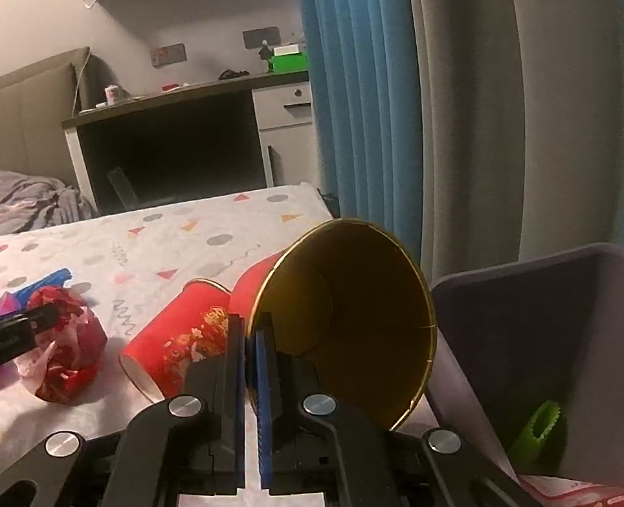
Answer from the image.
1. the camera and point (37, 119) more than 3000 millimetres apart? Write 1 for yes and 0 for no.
0
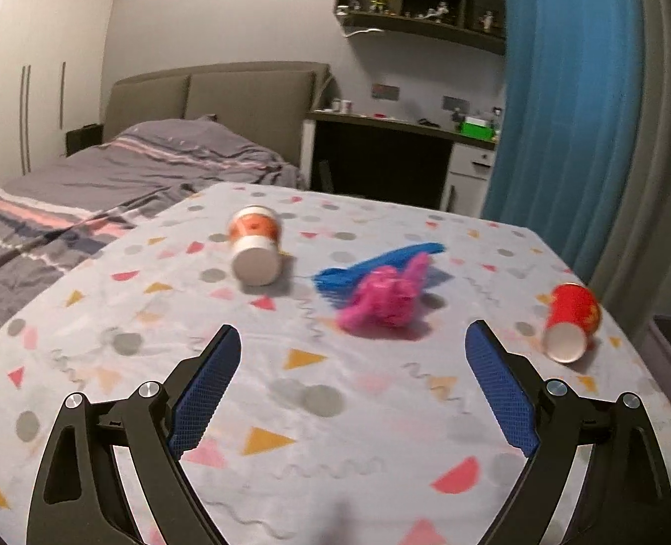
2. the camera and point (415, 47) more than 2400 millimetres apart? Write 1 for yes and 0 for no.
0
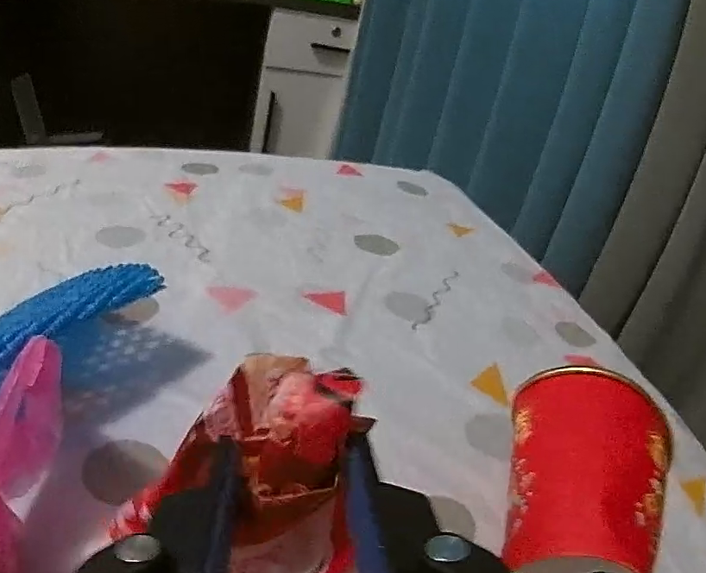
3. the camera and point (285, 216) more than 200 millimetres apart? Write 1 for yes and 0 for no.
1
